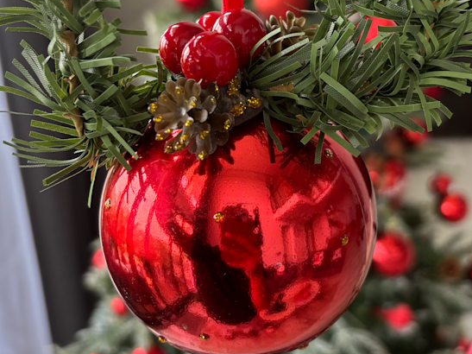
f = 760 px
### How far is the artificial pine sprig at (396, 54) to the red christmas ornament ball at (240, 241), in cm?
6.7 cm

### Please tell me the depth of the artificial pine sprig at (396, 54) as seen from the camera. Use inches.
8.2 in

